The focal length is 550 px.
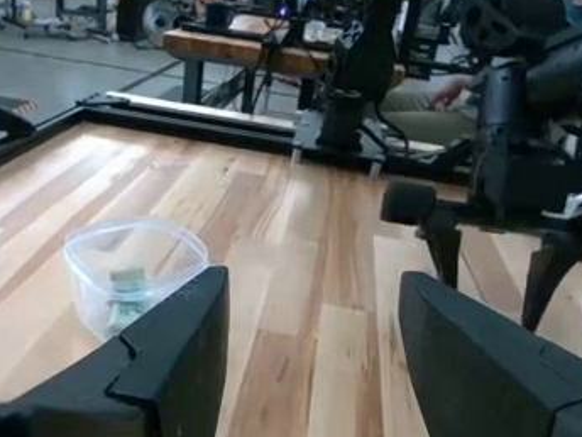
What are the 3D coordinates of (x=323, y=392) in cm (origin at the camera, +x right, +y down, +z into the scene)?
(2.0, 10.9, 34.7)

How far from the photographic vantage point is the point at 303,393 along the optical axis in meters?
0.344

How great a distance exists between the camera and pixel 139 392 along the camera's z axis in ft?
0.202

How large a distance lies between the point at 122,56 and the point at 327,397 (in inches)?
183.25

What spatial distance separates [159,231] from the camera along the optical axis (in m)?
0.501

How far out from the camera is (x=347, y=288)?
1.523ft

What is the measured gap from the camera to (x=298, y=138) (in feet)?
2.525

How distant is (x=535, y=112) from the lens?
0.390 m

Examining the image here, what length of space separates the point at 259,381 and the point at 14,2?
5051 mm

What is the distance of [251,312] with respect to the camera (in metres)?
0.413

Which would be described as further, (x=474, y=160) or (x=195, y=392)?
(x=474, y=160)

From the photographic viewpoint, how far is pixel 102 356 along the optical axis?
0.229 feet

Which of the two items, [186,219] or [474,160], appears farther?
[186,219]

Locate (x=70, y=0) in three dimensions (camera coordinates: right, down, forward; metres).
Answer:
(-1.911, -1.876, 4.598)

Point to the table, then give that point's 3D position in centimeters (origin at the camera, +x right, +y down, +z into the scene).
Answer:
(312, 276), at (1.7, 5.0, 47.3)

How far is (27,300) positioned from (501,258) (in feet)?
1.431

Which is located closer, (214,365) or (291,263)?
(214,365)
